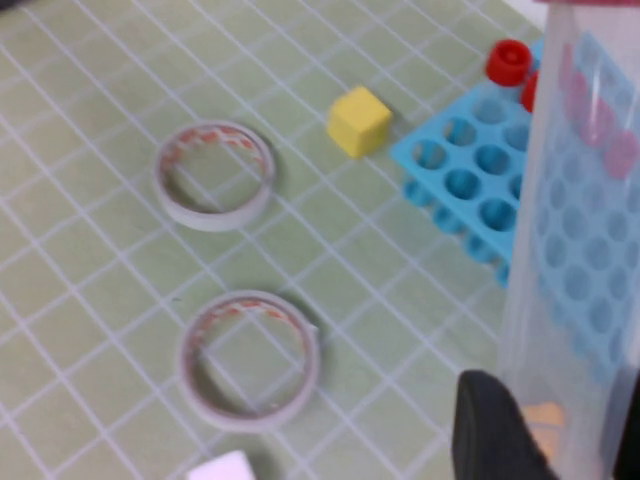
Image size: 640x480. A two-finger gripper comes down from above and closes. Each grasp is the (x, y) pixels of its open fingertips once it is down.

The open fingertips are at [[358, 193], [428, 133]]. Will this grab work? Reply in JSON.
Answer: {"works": false, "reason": "misses"}

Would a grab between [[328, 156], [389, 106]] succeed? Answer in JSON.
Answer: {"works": true}

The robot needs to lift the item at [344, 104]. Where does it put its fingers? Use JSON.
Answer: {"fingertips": [[319, 156], [392, 102]]}

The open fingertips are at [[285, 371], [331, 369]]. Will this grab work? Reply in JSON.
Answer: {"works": true}

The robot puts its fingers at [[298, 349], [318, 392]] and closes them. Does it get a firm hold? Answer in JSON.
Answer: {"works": false, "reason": "slips"}

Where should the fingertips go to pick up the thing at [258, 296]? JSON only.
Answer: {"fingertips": [[259, 456], [261, 391]]}

